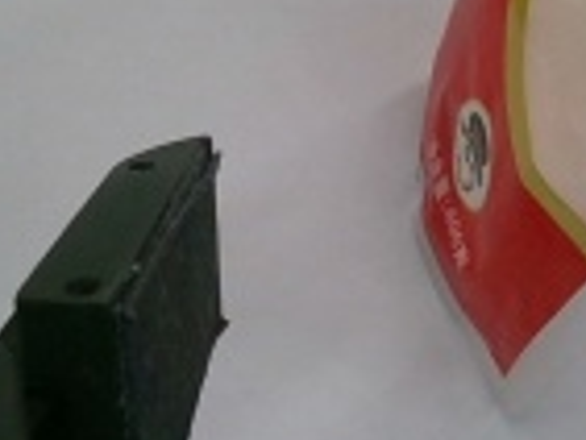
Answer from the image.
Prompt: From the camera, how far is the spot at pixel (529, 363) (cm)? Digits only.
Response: 20.2

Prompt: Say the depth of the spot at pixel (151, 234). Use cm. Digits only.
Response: 8.7

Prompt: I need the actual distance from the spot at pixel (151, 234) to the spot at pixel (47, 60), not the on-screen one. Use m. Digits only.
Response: 0.145

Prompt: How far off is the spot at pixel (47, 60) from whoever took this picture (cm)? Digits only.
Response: 22.0

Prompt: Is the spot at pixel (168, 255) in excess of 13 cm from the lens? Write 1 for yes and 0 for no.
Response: 0

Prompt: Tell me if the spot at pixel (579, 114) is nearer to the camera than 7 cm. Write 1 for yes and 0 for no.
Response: 0

